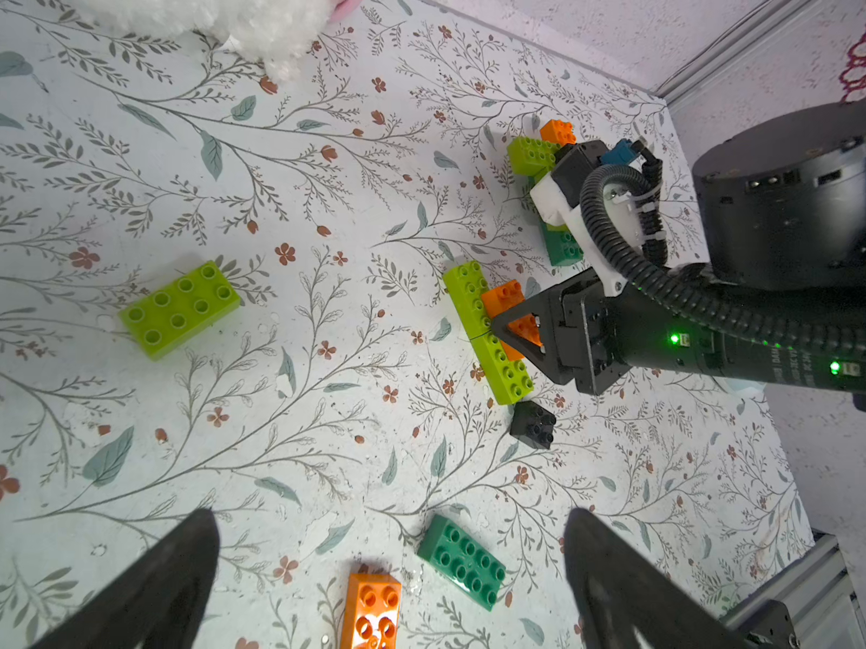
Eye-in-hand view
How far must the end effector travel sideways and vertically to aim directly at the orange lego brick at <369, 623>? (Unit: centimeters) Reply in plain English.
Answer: To center the orange lego brick at <369, 623> on the tool axis, the gripper moves 1.7 centimetres left and 17.7 centimetres down.
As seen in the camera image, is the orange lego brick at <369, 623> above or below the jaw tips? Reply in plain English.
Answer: The orange lego brick at <369, 623> appears below the jaw tips in the camera image.
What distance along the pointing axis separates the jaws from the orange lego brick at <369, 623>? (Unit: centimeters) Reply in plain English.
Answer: For the fingertips to be even with the orange lego brick at <369, 623>, the arm must advance 6.2 centimetres.
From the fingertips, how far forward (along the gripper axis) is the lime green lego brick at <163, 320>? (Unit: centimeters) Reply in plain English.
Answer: Ignoring sideways offset, the lime green lego brick at <163, 320> is ahead of the fingertips along the tool axis by 14.2 centimetres.
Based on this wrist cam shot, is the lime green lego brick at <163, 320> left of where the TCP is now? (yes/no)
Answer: yes
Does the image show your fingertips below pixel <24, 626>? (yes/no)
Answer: No.
